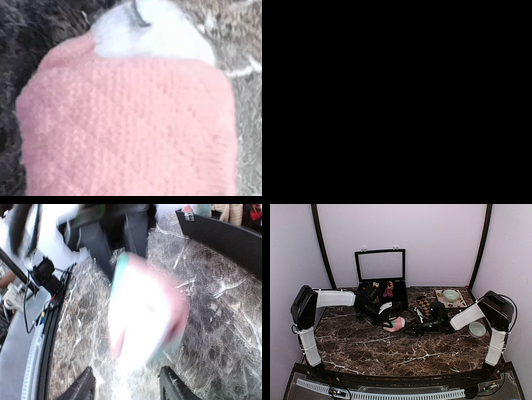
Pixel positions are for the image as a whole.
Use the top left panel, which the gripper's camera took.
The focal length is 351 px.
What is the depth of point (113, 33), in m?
0.07
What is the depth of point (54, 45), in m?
0.20
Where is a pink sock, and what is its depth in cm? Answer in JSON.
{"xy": [128, 180], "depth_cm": 6.0}
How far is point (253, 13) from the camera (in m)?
0.25
